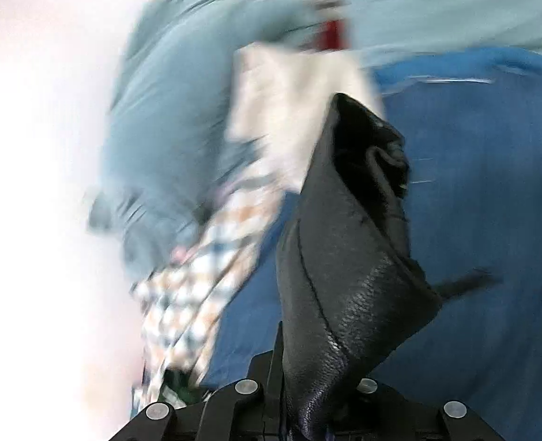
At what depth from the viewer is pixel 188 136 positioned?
0.576m

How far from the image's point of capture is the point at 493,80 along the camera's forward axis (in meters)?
0.283

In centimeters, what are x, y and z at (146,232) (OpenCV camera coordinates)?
(-36.0, 2.5, 78.4)

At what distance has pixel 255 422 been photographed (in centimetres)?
6.4

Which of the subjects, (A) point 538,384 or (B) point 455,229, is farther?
(B) point 455,229

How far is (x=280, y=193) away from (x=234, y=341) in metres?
0.327

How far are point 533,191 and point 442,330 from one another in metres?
0.183

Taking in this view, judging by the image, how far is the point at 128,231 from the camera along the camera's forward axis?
83.5 centimetres

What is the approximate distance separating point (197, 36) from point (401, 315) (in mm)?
663

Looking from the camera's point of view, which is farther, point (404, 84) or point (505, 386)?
point (404, 84)

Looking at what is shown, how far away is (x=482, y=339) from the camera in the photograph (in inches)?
8.29

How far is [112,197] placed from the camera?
0.727 meters

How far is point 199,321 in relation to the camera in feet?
2.221

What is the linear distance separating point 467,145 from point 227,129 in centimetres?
47.6

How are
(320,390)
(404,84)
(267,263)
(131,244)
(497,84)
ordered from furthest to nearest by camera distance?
(131,244), (267,263), (404,84), (497,84), (320,390)

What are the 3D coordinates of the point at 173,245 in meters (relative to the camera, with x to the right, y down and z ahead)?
(-0.278, 0.065, 0.791)

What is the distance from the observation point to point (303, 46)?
1.878 feet

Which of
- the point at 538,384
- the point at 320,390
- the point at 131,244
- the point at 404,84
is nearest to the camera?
the point at 320,390

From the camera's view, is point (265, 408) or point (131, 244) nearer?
point (265, 408)

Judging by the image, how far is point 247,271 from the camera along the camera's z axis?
0.614 metres

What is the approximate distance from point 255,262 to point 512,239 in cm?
47.9

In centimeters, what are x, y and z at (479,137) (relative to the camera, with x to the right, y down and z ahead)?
(25.5, -11.4, 28.9)

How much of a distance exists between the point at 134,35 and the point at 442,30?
92.4 cm
